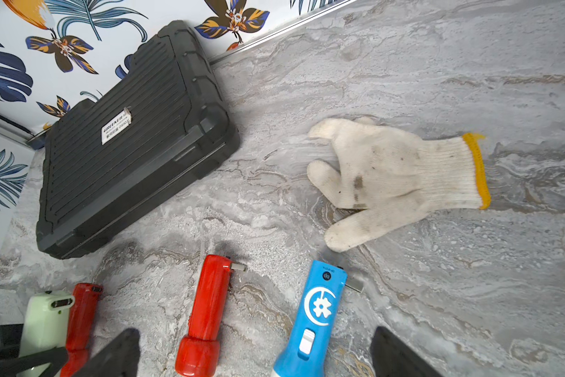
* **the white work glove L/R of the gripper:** Right
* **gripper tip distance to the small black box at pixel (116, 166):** 35.6 centimetres
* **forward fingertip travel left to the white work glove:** 17.3 centimetres
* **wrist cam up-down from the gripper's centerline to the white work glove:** Up 0.4 centimetres
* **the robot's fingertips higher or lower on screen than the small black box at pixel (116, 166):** Lower
